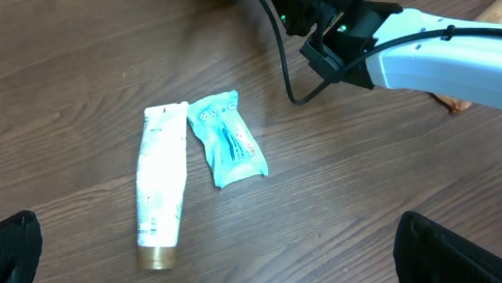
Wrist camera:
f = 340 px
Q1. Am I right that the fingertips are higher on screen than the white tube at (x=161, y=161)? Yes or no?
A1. no

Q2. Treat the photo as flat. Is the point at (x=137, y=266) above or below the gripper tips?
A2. below

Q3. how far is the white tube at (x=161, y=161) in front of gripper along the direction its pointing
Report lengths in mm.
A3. 302 millimeters

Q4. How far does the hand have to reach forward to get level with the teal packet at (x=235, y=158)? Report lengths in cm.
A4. 30.9 centimeters

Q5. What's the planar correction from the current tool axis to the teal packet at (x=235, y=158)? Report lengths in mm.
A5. right by 31 millimeters; down by 183 millimeters

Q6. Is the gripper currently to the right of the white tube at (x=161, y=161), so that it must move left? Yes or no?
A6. yes

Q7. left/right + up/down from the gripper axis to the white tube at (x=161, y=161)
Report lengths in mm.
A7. left by 67 millimeters; down by 183 millimeters

